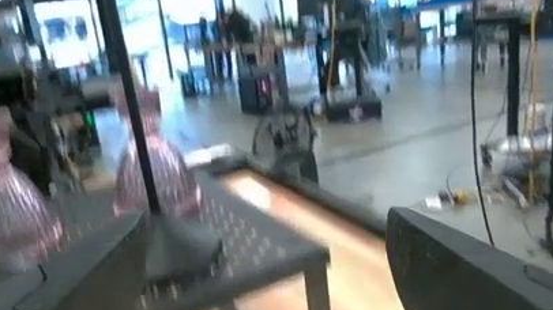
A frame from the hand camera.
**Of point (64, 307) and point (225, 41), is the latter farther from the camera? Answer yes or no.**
yes

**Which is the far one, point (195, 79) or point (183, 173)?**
Farther: point (195, 79)

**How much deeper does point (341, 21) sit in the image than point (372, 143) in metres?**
Depth difference is 1.01m.

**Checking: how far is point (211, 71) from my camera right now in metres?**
5.28m.

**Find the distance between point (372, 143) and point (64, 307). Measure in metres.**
About 3.82m apart.

